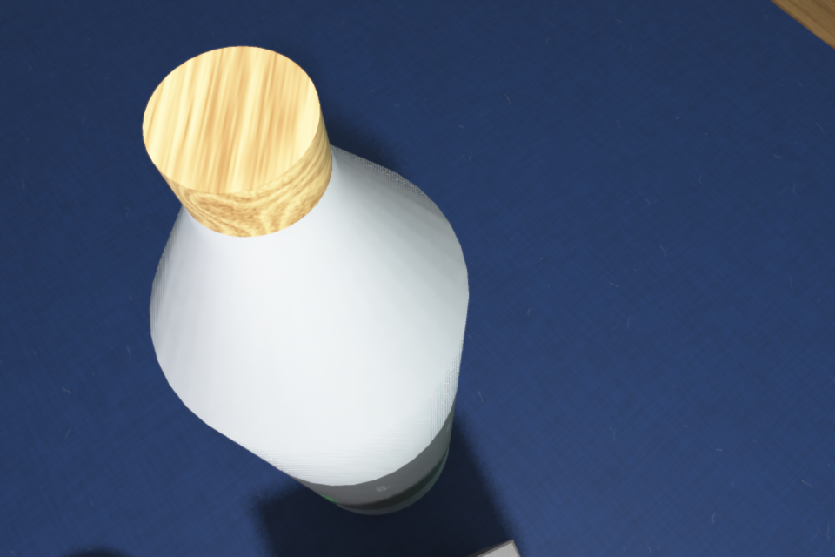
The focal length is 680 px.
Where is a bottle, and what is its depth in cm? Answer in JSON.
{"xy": [303, 286], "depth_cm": 13.8}
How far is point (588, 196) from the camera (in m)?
0.461
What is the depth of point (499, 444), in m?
0.398
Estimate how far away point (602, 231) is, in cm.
45.1
